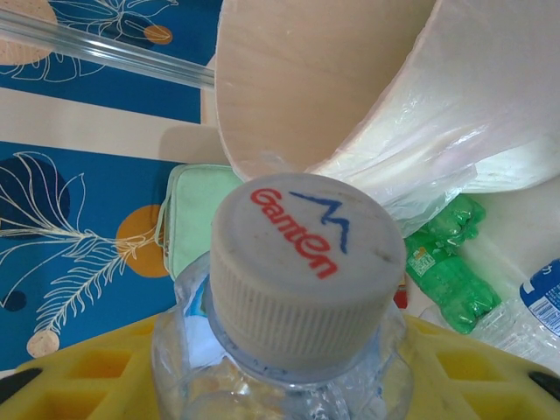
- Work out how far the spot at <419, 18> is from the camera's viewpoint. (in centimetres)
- Judging by eye, the spot at <419, 18> is 38.0 cm from the camera.
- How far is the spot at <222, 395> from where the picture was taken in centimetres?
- The distance from the camera to the spot at <222, 395> is 7.3 cm.
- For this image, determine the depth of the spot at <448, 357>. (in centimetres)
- The spot at <448, 357> is at a depth of 7.1 cm.
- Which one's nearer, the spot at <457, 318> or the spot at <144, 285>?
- Of the spot at <457, 318> and the spot at <144, 285>, the shallower in depth is the spot at <457, 318>.
